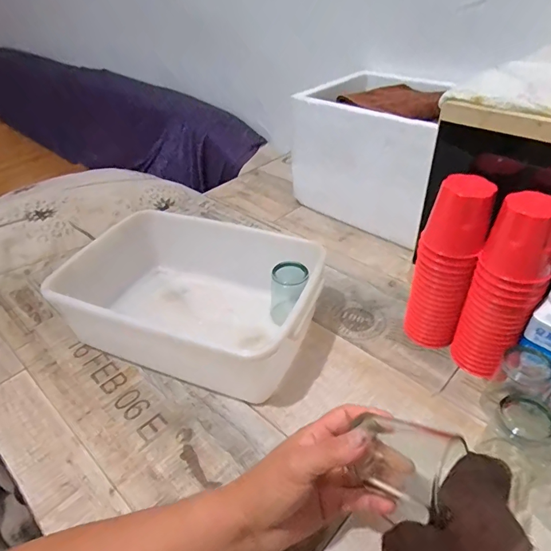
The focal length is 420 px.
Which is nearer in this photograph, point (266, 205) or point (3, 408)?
point (3, 408)

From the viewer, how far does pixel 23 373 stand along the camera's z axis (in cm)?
51.2

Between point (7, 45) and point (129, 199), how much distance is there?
1.084 meters

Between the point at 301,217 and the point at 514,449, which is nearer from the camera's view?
the point at 514,449

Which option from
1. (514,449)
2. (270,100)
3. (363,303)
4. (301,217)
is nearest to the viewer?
(514,449)

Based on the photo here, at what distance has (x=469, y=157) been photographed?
44.0cm

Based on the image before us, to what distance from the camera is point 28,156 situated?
4.959 feet

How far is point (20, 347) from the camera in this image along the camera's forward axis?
0.542 metres

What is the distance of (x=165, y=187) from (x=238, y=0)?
0.483 meters

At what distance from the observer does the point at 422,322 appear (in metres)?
0.513

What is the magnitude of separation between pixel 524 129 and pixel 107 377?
20.31 inches

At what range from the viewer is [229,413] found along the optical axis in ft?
1.491

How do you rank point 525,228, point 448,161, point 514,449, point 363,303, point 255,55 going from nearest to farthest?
point 525,228
point 514,449
point 448,161
point 363,303
point 255,55

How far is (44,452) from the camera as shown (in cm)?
42.9

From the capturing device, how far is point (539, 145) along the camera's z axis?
0.399 m

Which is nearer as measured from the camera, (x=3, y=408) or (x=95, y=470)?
(x=95, y=470)

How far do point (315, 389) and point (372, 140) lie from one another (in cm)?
39.9

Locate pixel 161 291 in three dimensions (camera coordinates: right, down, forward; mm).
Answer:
(-171, 24, 622)

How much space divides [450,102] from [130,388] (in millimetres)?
466

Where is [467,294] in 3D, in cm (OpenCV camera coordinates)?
(21.0, 2.1, 45.5)

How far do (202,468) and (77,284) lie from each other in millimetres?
287

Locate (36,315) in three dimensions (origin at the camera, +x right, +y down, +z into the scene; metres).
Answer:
(-0.338, 0.056, 0.589)

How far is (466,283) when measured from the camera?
1.480 feet
